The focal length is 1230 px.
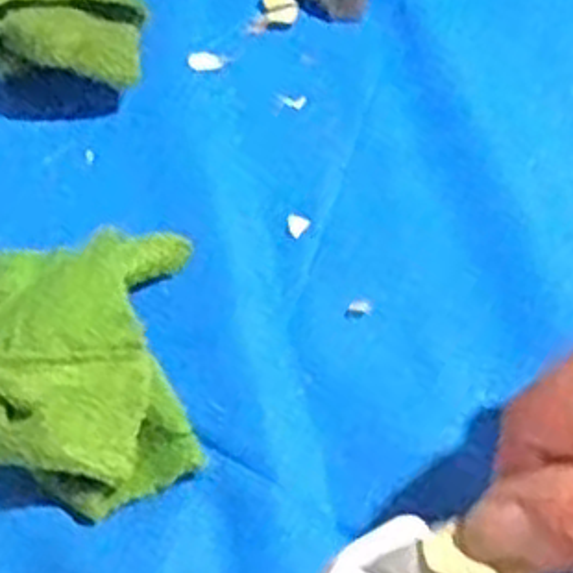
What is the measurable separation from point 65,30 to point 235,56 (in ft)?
0.20

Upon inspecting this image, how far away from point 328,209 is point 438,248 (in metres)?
0.04

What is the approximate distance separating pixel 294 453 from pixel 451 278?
0.08 metres

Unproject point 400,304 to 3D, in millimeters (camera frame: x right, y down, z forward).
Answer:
(34, 6, 379)

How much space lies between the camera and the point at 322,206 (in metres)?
0.40

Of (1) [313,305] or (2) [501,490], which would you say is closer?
(2) [501,490]

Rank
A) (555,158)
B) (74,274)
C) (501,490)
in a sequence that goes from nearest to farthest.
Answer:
1. (501,490)
2. (74,274)
3. (555,158)

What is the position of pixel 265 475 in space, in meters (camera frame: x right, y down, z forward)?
(-0.006, 0.053, 0.344)

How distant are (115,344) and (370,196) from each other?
10.0cm

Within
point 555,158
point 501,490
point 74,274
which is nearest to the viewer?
point 501,490

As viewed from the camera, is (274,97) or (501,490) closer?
(501,490)

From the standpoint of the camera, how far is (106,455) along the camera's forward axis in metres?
0.33

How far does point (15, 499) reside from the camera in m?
0.34

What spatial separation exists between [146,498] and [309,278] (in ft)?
0.29

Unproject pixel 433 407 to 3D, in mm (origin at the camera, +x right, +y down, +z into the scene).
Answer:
(43, 35, 360)

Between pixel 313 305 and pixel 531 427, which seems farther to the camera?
pixel 313 305

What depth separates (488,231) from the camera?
39.2 cm

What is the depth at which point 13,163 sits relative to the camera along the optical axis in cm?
40.5

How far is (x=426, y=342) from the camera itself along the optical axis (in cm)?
37.2

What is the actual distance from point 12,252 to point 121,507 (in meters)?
0.10

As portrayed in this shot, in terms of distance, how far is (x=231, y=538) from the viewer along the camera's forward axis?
13.15 inches

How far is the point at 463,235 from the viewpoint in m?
0.39

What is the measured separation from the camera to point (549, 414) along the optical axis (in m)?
0.29
